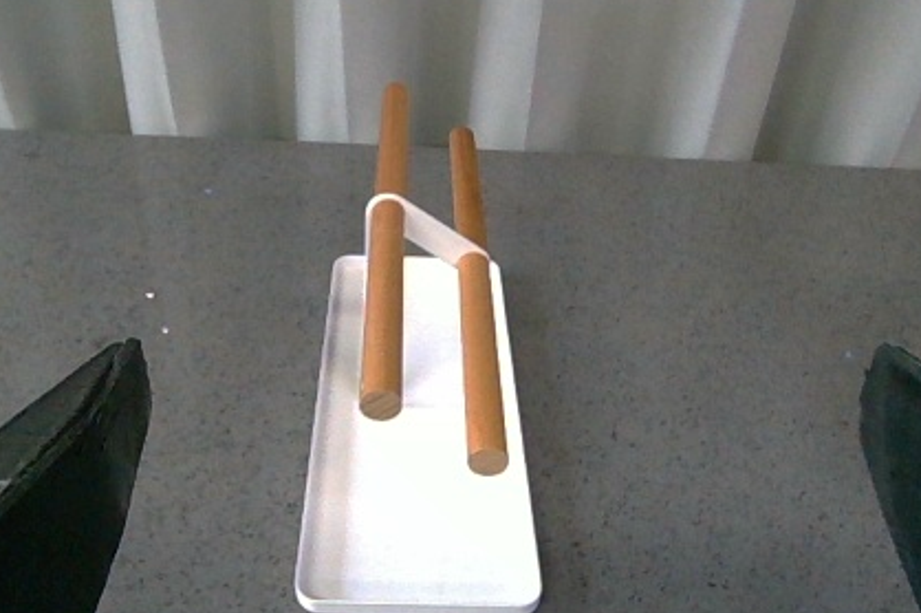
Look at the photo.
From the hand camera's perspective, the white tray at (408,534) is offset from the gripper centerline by 10 inches down.
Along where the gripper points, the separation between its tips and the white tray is 8 inches.
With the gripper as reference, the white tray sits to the left.
